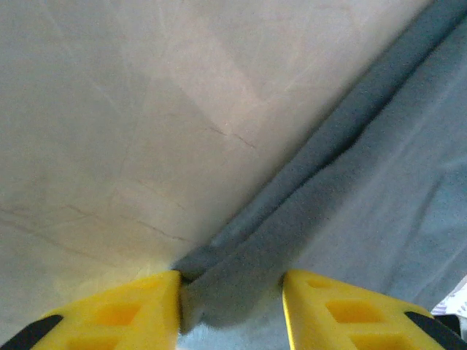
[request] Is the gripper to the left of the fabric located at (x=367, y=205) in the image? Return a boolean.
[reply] true
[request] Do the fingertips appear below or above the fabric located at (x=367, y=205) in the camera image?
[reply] below
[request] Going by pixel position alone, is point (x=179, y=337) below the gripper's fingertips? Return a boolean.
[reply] true
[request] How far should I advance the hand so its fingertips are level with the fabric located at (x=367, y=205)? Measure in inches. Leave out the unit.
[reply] 1.4
